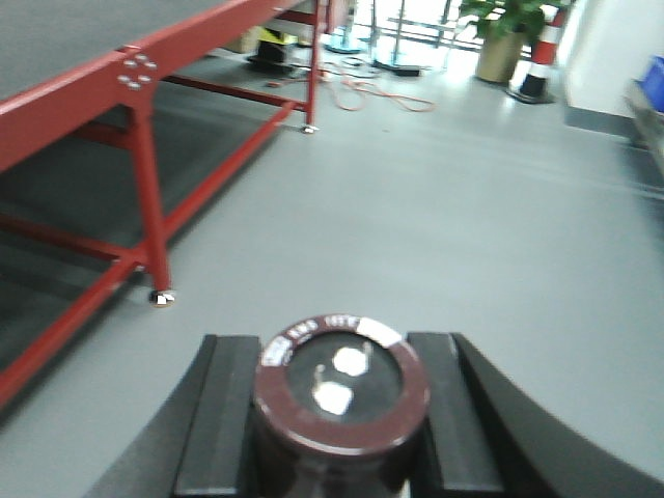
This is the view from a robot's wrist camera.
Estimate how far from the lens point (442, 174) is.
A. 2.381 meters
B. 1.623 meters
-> A
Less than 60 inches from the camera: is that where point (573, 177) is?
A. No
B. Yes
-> A
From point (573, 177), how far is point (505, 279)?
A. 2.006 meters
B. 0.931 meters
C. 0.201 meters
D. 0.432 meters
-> B
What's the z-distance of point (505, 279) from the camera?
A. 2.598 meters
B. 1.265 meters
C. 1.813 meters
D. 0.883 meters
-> C
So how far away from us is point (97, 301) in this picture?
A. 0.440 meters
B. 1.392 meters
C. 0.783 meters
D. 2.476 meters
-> B
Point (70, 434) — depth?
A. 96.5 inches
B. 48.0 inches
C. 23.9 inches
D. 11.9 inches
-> B
